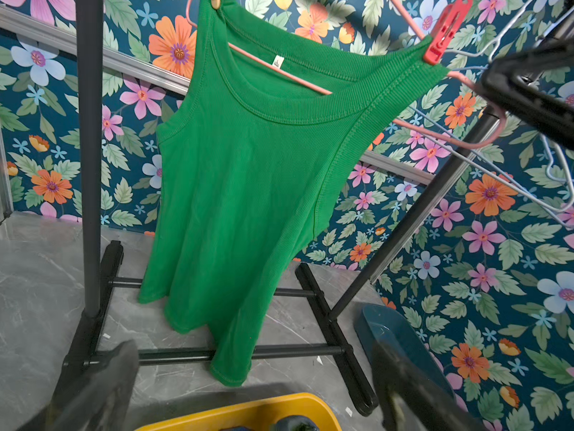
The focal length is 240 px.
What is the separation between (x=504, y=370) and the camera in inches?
26.18

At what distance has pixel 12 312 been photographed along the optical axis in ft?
1.192

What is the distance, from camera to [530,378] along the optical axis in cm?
62.6

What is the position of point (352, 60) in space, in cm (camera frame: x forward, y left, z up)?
(24.6, -6.2, 14.2)

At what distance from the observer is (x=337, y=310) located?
64.5 cm

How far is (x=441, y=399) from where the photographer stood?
70 millimetres

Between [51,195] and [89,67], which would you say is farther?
[51,195]

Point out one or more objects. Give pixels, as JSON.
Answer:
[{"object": "pink hanger", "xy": [297, 77]}]

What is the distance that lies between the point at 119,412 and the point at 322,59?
0.299 metres

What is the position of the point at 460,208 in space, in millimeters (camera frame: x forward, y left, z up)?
(815, -530, 21)

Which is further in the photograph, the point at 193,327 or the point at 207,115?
the point at 193,327

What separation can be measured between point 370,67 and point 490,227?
0.711 m

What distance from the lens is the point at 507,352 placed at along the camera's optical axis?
0.666 metres

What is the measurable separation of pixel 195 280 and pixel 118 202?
0.376 metres

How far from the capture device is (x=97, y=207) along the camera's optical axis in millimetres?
291

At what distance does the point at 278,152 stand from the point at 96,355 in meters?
0.432

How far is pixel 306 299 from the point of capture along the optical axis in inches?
28.87

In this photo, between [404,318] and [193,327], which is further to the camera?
[404,318]
